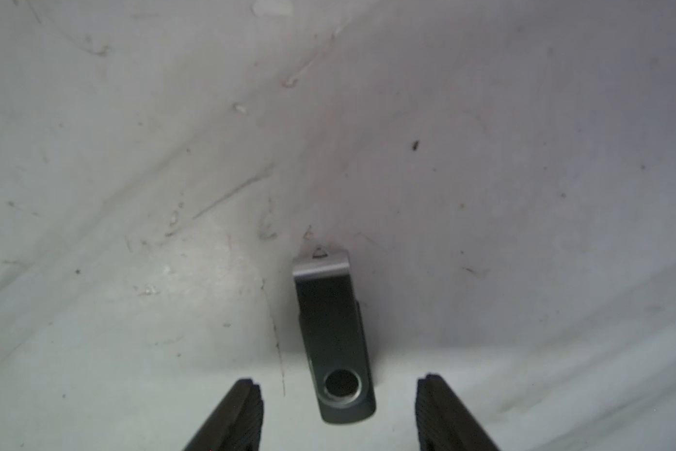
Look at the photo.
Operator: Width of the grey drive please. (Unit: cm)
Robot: roughly 1.9 centimetres
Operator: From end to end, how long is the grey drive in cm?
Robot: Maybe 5.6 centimetres.
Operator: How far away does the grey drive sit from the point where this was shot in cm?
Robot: I'd say 9.8 centimetres.
